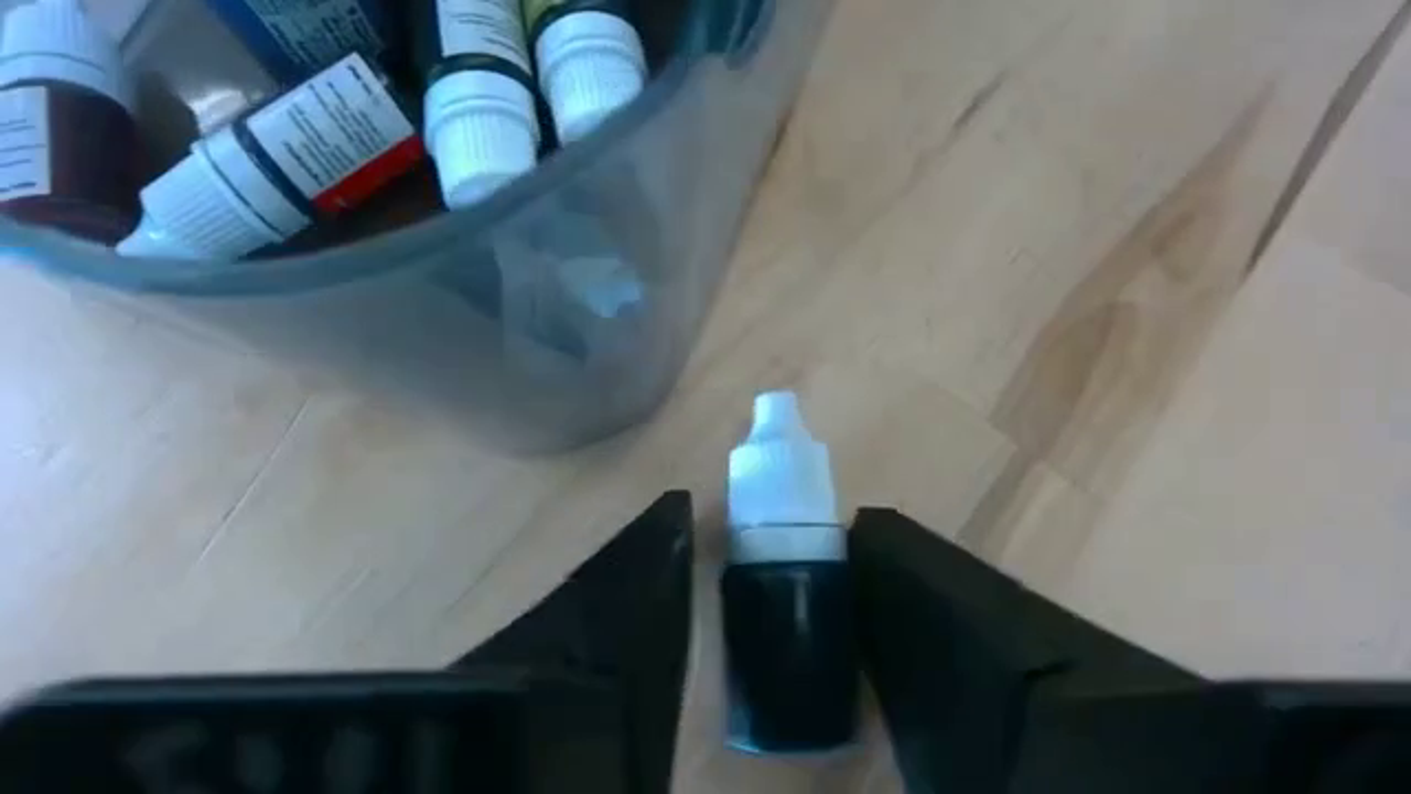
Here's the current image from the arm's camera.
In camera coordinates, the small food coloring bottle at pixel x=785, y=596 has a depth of 96 millimeters.
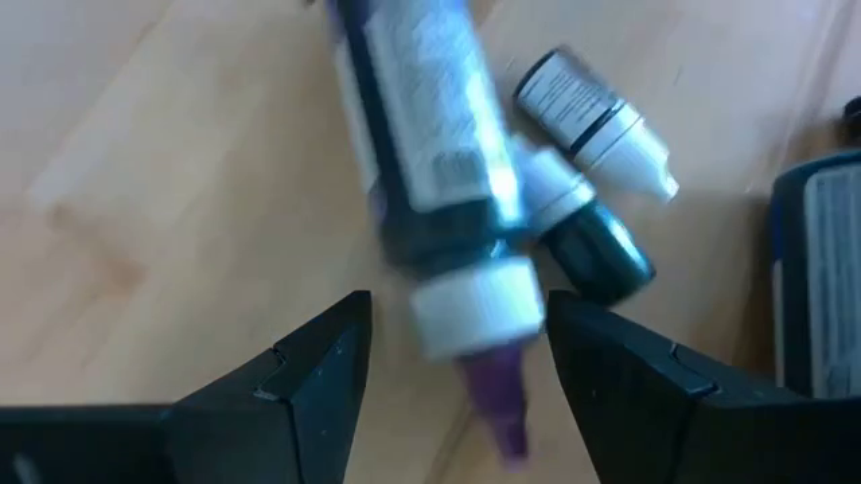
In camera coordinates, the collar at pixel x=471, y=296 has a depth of 82 millimeters.
